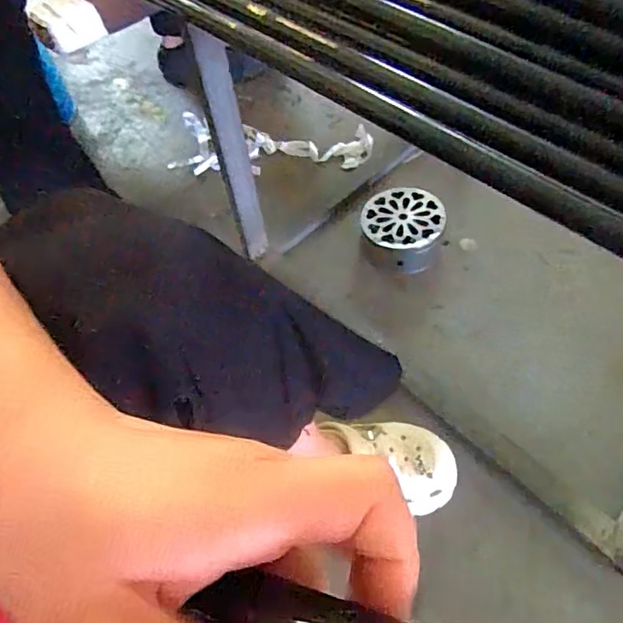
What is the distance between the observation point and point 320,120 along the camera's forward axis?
1079mm

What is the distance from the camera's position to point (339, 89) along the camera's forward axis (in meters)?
0.303

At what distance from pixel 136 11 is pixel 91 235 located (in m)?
0.201

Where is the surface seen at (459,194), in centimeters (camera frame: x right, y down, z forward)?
(25.7, -20.5, 91.0)

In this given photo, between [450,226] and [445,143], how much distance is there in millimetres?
642

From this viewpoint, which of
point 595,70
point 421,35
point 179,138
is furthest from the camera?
point 179,138

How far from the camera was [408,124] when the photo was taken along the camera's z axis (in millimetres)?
283

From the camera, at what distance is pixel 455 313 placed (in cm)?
82.6

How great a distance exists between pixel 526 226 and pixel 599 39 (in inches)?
24.26

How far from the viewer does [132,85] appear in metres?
1.142

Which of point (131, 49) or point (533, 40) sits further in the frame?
point (131, 49)

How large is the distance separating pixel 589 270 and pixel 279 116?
0.680 meters

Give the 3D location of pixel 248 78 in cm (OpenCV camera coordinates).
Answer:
(-12.6, -47.5, 108.2)

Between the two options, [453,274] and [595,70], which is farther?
[453,274]

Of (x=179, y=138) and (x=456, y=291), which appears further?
(x=179, y=138)

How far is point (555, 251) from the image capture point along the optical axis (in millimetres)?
831

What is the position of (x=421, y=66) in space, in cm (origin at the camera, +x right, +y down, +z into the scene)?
(6.5, -14.5, 30.7)

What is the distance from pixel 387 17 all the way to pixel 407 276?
1.886ft

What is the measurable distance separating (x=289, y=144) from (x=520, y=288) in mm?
503

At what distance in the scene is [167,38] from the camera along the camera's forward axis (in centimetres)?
112.5

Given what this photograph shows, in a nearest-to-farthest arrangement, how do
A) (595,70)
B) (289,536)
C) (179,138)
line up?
1. (289,536)
2. (595,70)
3. (179,138)

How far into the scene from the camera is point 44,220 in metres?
0.331

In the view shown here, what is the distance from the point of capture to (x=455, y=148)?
27.2 cm
